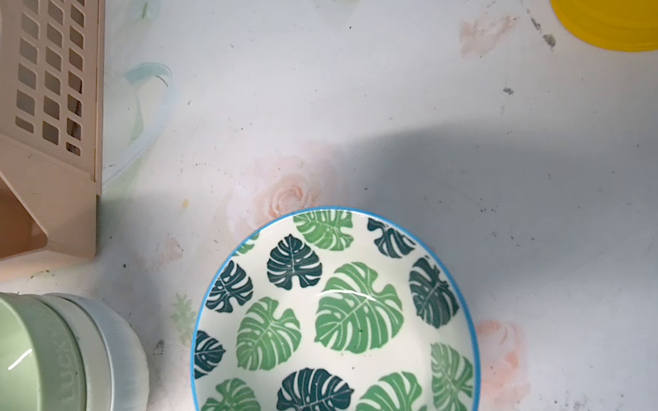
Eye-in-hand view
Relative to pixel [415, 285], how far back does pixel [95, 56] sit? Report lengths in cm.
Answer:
Roughly 19.0 centimeters
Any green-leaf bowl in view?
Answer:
Yes
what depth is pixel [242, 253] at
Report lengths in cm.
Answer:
Roughly 18.6 centimeters
